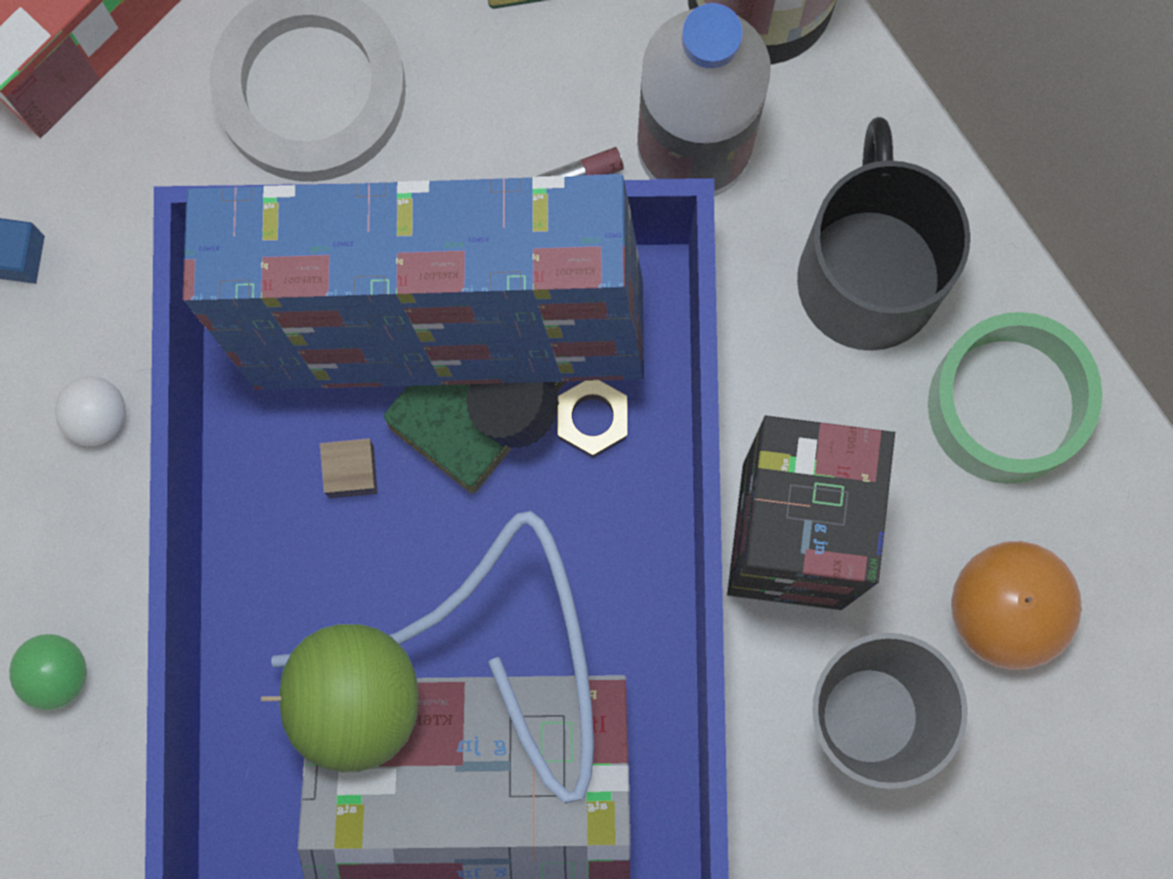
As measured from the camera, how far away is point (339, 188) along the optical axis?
119.1 centimetres

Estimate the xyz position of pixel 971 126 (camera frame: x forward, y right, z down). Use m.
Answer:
(2.222, 0.351, -0.286)

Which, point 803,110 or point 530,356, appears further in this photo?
point 803,110

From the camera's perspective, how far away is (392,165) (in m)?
1.428

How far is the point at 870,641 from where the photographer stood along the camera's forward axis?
1.292 m

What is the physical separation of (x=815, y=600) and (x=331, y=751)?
0.931 ft

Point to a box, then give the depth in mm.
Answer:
(811, 513), 1214 mm

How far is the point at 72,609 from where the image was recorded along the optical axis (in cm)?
139.1

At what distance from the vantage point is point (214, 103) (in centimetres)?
140.9

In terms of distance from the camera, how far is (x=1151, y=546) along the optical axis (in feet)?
4.576

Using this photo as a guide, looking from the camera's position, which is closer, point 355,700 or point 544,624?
point 355,700

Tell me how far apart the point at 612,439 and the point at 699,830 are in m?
0.226

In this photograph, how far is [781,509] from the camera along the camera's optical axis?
1214 mm

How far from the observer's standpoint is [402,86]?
141.1 centimetres

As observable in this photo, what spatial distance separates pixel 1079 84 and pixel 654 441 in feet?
2.214

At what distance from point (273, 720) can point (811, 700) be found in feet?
1.002

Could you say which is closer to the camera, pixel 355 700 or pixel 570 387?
pixel 355 700

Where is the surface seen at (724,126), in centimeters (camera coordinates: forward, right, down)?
(127.8, 7.3, -16.4)

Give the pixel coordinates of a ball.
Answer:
(90, 410)
